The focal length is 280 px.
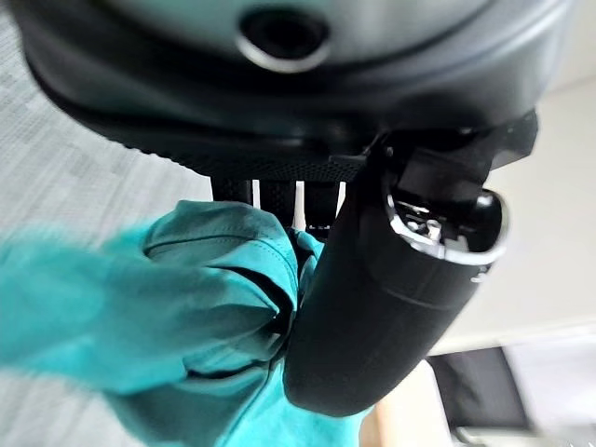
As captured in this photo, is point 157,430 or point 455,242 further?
point 157,430

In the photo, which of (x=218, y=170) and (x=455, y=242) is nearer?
(x=455, y=242)

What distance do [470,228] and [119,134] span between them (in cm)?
8.9

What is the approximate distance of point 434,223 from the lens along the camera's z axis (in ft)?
0.226

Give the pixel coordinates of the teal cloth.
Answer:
(177, 316)

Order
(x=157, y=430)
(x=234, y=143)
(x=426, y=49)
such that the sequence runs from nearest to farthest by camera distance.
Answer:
(x=426, y=49), (x=234, y=143), (x=157, y=430)

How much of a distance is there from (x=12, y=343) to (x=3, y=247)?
0.060m

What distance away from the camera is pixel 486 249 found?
6.5 cm

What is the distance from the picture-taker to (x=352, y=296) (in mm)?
77

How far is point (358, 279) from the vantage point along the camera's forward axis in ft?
0.242

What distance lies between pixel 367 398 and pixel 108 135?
0.361 feet

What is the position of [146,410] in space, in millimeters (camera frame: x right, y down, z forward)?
(-62, 66, 106)

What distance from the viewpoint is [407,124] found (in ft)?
0.206

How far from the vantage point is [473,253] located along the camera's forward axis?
0.210ft

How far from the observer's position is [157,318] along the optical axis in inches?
3.95

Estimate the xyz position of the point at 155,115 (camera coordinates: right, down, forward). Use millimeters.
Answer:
(-35, -27, 64)

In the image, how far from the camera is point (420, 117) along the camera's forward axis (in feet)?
0.202

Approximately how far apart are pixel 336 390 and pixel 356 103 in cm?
8.8
